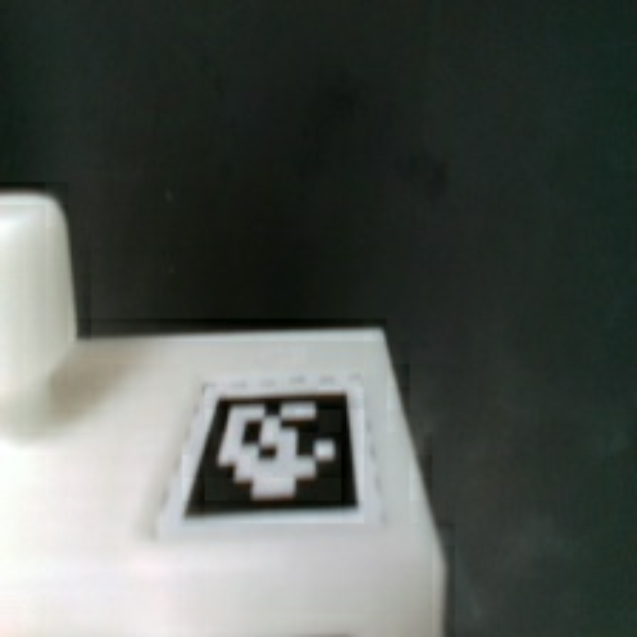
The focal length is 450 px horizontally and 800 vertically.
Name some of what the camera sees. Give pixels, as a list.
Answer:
- tray (285, 541)

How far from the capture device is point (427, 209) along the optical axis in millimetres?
126

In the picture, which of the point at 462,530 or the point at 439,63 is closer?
the point at 439,63

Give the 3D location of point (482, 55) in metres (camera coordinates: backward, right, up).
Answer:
(-0.118, 0.042, 0.038)

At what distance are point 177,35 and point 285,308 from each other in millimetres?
51

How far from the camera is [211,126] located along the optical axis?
0.407 ft

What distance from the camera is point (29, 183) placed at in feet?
0.423

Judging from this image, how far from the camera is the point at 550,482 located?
14.1 cm

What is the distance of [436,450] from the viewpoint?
141mm

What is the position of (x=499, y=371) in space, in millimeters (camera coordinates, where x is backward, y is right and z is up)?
(-135, 53, -10)

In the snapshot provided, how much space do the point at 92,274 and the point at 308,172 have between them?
2.62 inches

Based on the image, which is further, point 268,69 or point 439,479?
point 439,479

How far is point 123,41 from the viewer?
0.396ft

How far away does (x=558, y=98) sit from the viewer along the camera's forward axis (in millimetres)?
120

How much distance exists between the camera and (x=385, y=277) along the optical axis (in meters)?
0.131

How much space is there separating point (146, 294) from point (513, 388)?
11.1 cm
